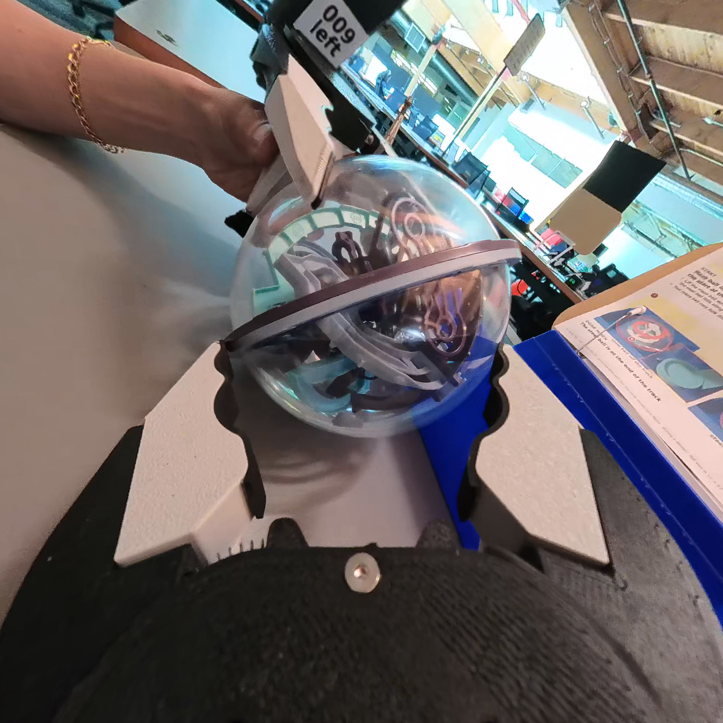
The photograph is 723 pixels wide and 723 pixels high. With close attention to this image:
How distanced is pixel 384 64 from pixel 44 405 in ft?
22.00

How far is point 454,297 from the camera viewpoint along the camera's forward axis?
0.12 metres

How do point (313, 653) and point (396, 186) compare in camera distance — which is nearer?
point (313, 653)

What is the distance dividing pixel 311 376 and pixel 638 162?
207.1cm

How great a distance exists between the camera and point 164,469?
7.0cm

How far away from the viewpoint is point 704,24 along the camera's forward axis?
3.37m

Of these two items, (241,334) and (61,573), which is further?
(241,334)

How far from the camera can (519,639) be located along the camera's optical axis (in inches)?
1.69

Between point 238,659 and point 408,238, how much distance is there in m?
0.12

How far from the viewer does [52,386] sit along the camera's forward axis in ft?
0.46

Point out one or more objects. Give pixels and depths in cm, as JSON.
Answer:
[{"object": "maze ball", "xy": [371, 313], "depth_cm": 11.5}, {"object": "grey table", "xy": [98, 273], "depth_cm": 18.9}]

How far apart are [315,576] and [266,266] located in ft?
0.37

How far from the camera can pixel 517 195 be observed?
4.02 meters

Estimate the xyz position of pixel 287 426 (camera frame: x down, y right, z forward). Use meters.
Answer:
(0.042, -0.048, 0.198)

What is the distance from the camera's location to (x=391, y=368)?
11.9cm

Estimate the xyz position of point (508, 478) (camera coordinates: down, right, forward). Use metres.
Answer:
(0.027, 0.034, 0.069)

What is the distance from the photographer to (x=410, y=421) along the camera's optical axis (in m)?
0.14

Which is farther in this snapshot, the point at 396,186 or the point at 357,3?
the point at 357,3
